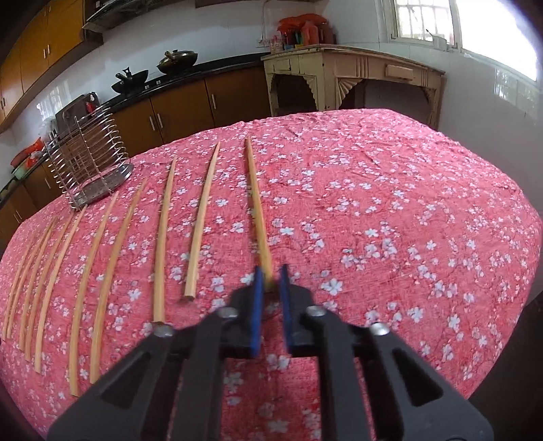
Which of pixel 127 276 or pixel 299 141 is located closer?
pixel 127 276

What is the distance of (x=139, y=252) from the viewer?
158 millimetres

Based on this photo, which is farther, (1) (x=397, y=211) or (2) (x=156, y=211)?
(2) (x=156, y=211)

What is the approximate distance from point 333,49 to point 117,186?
71.2cm

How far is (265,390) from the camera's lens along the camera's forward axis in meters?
0.082

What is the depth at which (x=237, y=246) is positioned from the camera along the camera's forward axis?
15.5 centimetres

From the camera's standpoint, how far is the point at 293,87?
120.7 cm

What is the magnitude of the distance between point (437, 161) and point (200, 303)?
1.138ft

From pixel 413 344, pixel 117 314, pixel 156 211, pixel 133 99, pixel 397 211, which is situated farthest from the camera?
pixel 133 99

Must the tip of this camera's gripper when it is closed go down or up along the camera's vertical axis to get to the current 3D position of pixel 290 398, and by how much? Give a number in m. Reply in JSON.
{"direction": "down", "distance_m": 0.054}

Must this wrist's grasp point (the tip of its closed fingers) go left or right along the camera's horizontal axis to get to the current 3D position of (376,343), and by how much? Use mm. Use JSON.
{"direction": "right", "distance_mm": 37}

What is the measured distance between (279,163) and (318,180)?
0.058 m

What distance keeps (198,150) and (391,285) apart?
12.51 inches

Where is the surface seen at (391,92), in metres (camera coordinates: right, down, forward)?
(0.857, -0.915, 1.092)

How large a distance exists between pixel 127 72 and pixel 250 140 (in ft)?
5.046

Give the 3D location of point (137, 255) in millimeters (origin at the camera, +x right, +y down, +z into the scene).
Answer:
(-118, 31, 157)

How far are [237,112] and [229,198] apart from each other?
51.86 inches

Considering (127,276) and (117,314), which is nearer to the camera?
(117,314)

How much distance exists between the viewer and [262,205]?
7.39 inches

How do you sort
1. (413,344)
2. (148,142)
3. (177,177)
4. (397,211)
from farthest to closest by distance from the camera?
1. (148,142)
2. (177,177)
3. (397,211)
4. (413,344)

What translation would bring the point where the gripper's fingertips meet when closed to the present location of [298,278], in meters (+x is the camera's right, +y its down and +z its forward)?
(0.017, 0.000, 0.000)

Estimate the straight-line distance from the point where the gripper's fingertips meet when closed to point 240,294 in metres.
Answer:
0.035

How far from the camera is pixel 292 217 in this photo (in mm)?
172

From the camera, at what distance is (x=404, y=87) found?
961 mm

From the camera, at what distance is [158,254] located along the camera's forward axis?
0.150 metres

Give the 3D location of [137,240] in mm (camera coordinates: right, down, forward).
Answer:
(-129, 18, 171)

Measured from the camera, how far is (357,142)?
28.1cm
